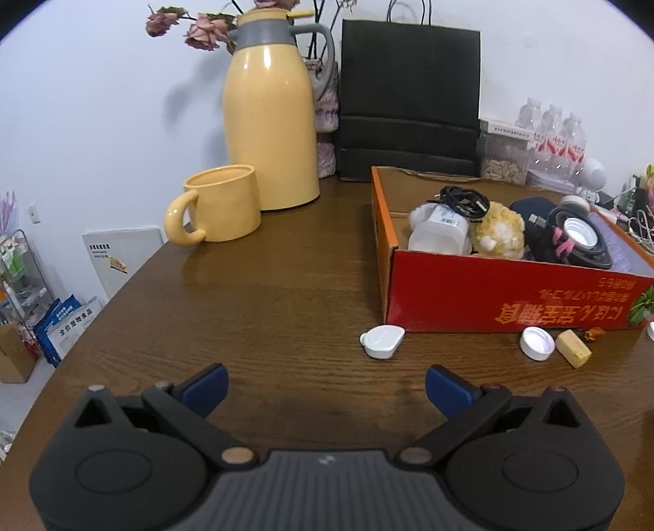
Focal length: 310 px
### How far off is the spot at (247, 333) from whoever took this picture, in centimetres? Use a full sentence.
Along the camera's viewing axis, the spot at (247, 333) is 22.9 cm out.

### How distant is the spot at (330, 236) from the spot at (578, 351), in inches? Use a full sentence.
The actual distance between the spot at (578, 351) and the spot at (330, 236) is close to 11.4 in.

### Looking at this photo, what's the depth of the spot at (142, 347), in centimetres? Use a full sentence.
The spot at (142, 347) appears at a camera distance of 21.6 cm.

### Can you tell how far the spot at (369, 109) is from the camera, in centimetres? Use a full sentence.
The estimated depth of the spot at (369, 109) from the camera is 46.7 cm.

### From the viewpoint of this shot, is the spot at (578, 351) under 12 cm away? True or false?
false

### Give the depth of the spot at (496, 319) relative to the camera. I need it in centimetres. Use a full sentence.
Relative to the camera, the spot at (496, 319) sits at a depth of 20.6 cm.

